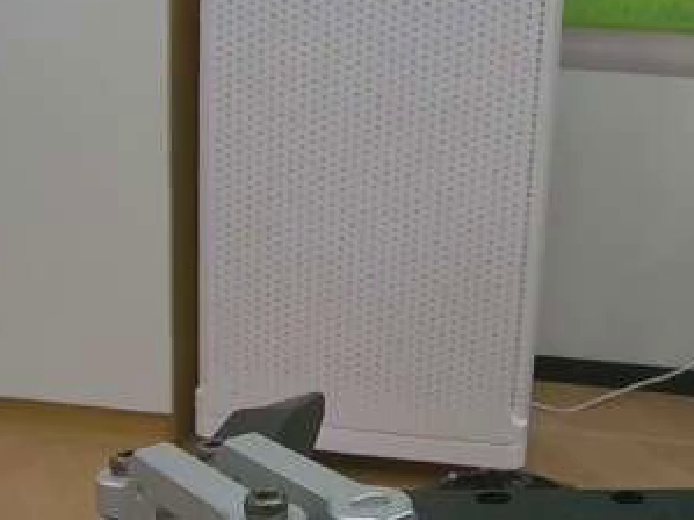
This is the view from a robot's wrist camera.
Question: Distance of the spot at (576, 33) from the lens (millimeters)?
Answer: Roughly 1763 mm

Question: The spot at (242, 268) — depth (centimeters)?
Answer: Roughly 153.3 cm

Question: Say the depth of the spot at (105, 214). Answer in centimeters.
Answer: Roughly 159.7 cm

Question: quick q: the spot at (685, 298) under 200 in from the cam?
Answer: Yes

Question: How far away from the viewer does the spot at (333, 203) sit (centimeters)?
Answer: Roughly 146.8 cm

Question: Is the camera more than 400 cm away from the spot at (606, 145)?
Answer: No

